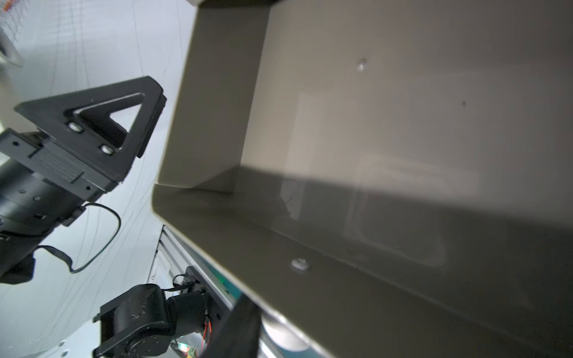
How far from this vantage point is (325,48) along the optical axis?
0.124 metres

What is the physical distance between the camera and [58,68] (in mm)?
401

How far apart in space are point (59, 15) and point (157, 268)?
22.18 inches

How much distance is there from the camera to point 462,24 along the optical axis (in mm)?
80

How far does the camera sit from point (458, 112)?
3.11 inches

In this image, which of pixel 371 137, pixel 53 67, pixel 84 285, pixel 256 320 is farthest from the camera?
pixel 84 285

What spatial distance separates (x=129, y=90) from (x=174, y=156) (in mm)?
76

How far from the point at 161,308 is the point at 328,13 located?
40.4 centimetres

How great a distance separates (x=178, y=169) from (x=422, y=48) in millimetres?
142

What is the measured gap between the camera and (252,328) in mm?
66

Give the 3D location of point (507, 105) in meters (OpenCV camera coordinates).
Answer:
(0.078, -0.024, 0.071)

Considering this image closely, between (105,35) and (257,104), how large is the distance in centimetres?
50.7

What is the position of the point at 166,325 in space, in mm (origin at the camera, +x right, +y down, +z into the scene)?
(-185, 210, 303)

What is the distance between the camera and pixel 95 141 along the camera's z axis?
0.145 m

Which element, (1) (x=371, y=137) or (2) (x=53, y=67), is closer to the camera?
(1) (x=371, y=137)

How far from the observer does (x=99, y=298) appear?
57.9 cm

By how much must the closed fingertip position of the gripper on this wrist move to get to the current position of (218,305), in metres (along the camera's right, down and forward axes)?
(-0.131, 0.164, 0.268)

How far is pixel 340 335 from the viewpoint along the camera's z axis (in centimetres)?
5.7

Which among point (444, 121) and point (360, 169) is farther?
point (360, 169)

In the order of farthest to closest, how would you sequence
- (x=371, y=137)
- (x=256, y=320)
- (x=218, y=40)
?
(x=218, y=40)
(x=371, y=137)
(x=256, y=320)

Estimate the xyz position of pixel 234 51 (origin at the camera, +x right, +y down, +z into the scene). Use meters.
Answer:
(-0.036, -0.080, 0.137)

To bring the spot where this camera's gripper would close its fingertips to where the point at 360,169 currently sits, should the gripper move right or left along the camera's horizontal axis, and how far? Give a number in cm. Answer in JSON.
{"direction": "right", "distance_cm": 3.4}

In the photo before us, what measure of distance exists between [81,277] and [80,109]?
2.053ft

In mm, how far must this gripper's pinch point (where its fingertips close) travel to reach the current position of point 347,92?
100

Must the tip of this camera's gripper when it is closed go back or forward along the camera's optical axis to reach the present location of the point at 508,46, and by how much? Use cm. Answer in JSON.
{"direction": "back", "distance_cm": 2.3}

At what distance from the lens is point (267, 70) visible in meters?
0.149

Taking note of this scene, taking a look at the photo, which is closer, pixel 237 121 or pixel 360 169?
pixel 360 169
